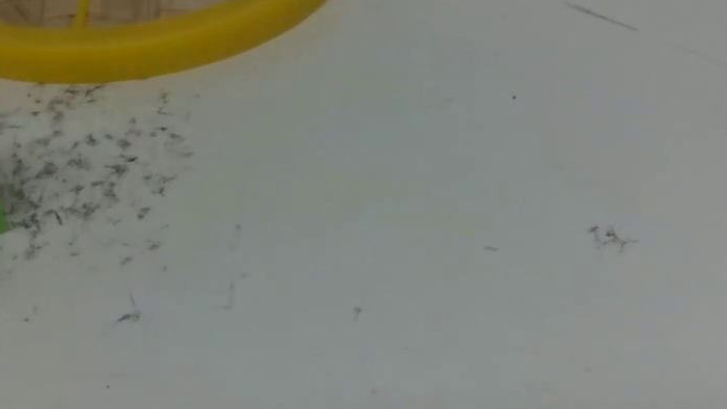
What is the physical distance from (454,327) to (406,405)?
0.034 metres

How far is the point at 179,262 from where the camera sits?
0.319 m

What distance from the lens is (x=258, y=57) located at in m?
0.422

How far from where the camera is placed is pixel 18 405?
0.274 metres

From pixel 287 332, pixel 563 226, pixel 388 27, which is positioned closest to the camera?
pixel 287 332

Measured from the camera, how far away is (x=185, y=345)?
0.289 meters

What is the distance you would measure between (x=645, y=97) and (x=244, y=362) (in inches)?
7.83

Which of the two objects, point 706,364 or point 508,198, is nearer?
point 706,364

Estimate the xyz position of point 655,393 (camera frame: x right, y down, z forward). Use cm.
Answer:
(8.3, 5.4, 26.2)

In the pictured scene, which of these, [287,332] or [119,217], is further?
[119,217]

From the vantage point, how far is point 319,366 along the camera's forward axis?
27.8cm

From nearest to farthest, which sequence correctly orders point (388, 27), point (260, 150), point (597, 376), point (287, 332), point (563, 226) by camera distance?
point (597, 376), point (287, 332), point (563, 226), point (260, 150), point (388, 27)

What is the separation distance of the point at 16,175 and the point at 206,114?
0.253 ft

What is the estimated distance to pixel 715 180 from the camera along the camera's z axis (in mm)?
335

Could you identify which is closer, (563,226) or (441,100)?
(563,226)

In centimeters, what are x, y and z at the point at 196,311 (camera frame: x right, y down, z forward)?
(-5.3, 3.4, 29.9)

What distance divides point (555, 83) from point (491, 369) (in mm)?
158

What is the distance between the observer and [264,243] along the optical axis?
32.4 cm

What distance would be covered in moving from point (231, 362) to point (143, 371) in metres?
0.027

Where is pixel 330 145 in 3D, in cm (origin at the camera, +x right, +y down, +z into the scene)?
(-1.3, -2.3, 36.7)

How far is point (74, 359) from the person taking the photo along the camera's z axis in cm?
28.7

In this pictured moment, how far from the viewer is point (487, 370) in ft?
0.895

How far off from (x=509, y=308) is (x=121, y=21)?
0.222 metres
